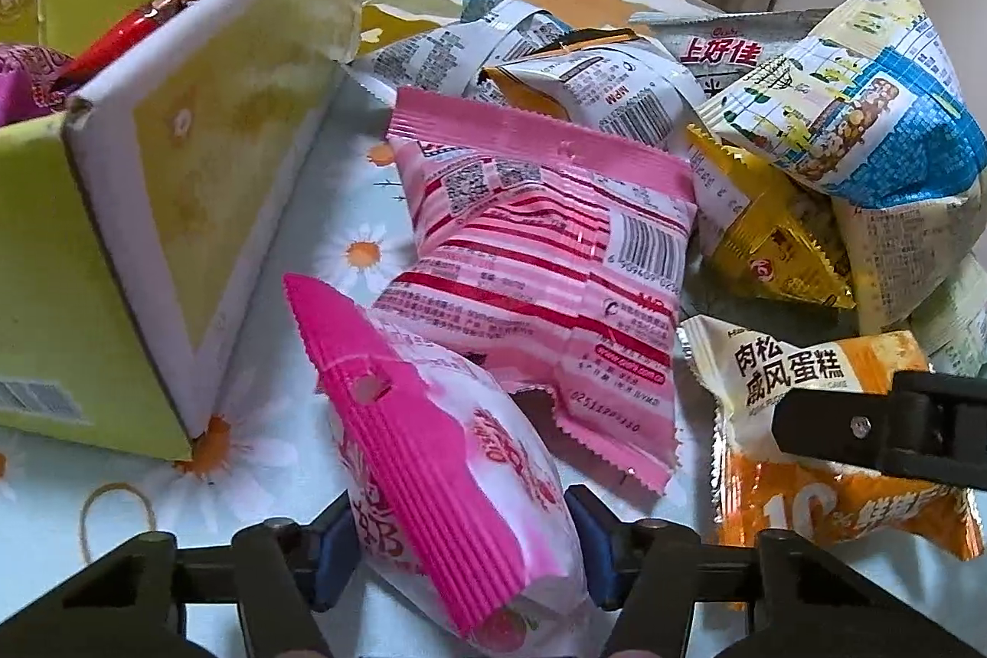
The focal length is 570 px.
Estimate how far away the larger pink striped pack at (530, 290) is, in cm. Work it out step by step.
Actual size ~ 8.3 cm
Endpoints: (392, 280), (680, 301)
Size in pixels = sqrt((680 - 392)**2 + (301 - 280)**2) = 289 px
Distance from the camera = focal length * actual size / size in pixels = 570 * 8.3 / 289 = 16.4 cm
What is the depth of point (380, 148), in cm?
26.8
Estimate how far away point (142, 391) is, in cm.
13.1
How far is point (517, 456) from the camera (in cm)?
11.4
